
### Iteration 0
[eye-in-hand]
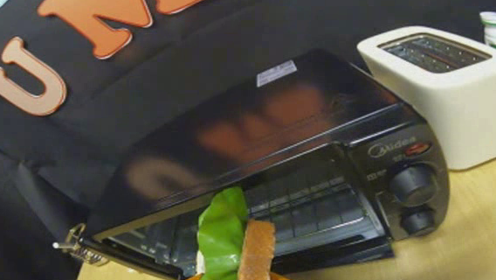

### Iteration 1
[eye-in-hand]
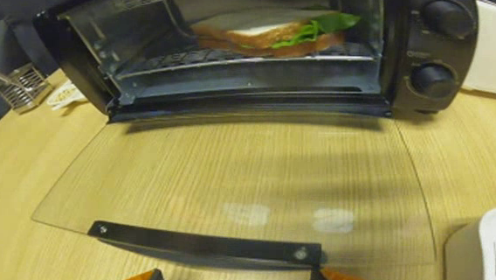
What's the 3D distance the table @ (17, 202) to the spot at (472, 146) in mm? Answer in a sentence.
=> A straight line from the table @ (17, 202) to the spot at (472, 146) would be 530 millimetres long.
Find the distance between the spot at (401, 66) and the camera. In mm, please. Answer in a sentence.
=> The spot at (401, 66) appears at a camera distance of 186 millimetres.
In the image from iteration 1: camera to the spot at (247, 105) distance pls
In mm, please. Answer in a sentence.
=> The spot at (247, 105) appears at a camera distance of 260 millimetres.
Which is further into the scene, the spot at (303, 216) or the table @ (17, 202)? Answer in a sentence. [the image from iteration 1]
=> Measured from the camera, the farther of the spot at (303, 216) and the table @ (17, 202) is the table @ (17, 202).
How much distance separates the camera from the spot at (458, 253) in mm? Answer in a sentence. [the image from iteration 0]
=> From where the picture was taken, the spot at (458, 253) is about 194 millimetres away.
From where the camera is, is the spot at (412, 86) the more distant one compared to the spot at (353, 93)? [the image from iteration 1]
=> No
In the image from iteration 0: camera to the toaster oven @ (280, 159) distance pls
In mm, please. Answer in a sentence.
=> In camera coordinates, the toaster oven @ (280, 159) has a depth of 178 millimetres.
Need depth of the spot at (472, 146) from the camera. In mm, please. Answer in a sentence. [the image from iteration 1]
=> The camera is separated from the spot at (472, 146) by 208 millimetres.
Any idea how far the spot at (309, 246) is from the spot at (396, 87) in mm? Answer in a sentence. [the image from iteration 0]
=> The actual distance between the spot at (309, 246) and the spot at (396, 87) is close to 219 millimetres.
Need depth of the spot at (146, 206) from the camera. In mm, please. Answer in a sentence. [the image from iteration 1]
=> The camera sees the spot at (146, 206) at a depth of 235 millimetres.
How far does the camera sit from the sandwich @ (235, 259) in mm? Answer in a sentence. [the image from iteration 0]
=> Seen from the camera, the sandwich @ (235, 259) lies at a depth of 123 millimetres.
